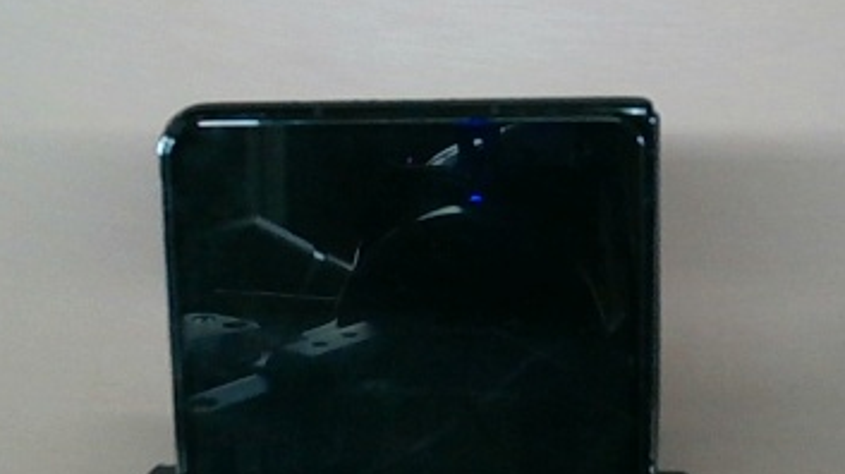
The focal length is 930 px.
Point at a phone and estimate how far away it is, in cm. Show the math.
Position in the image: (415, 286)
Edges: (174, 414), (653, 406)
Apparent size = sqrt((653 - 174)^2 + (414 - 406)^2) = 479 px
Actual size: about 6.8 cm
Depth = focal length * actual size / apparent size = 930 * 6.8 / 479 = 13.2 cm
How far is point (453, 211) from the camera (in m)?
0.126
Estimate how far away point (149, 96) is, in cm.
21.1
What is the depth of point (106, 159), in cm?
21.3
